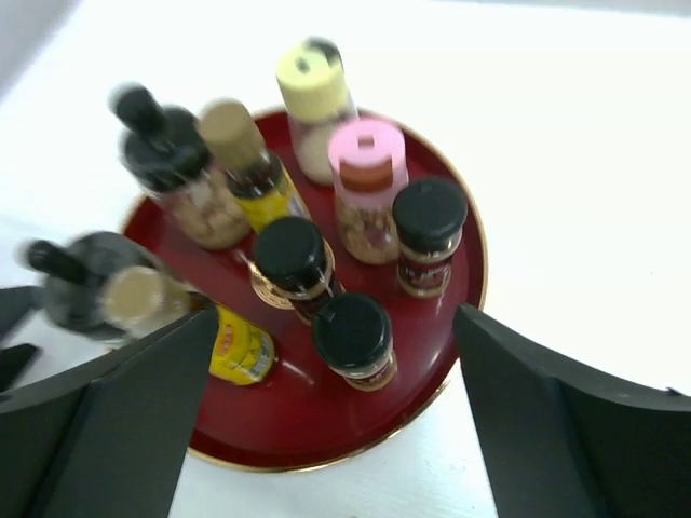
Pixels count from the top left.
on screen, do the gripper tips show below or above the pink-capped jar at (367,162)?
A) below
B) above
A
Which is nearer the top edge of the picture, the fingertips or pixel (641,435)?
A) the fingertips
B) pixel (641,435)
A
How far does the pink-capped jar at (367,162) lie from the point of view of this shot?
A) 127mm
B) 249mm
B
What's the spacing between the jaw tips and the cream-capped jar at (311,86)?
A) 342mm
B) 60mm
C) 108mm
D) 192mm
D
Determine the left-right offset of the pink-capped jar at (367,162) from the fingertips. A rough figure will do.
18mm to the right
